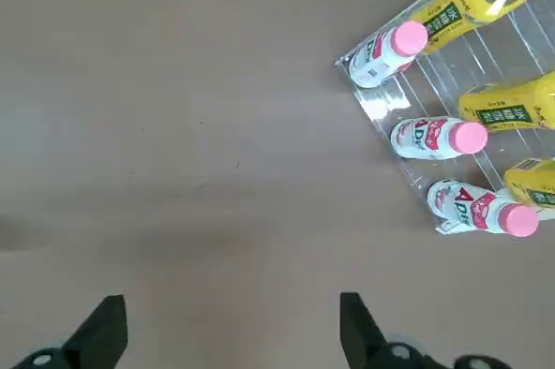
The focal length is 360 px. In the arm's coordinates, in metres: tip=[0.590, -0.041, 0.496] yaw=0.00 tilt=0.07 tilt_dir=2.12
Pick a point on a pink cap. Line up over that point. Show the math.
Pink cap: at (518, 219)
Going straight down, the gripper lands at: (262, 184)
Offset right in the picture: about 0.309 m
Offset up in the picture: about -0.023 m
Picture right, in the arm's axes = (cos(yaw), sin(yaw)) = (cos(0.00), sin(0.00)) = (1.000, 0.000)
Picture up, in the arm's axes = (-sin(yaw), cos(yaw)) = (0.000, 1.000)
Move = offset right * picture right + offset up * picture up = 0.309 * (1.000, 0.000) + (-0.023) * (0.000, 1.000) = (0.309, -0.023) m
New position = tip + move = (0.590, -0.041) + (0.309, -0.023) = (0.899, -0.064) m
Distance to move = sqrt(0.309^2 + (-0.023)^2) = 0.310 m
Lined up before the move (within 0.02 m)? 0.310 >= 0.02, so no
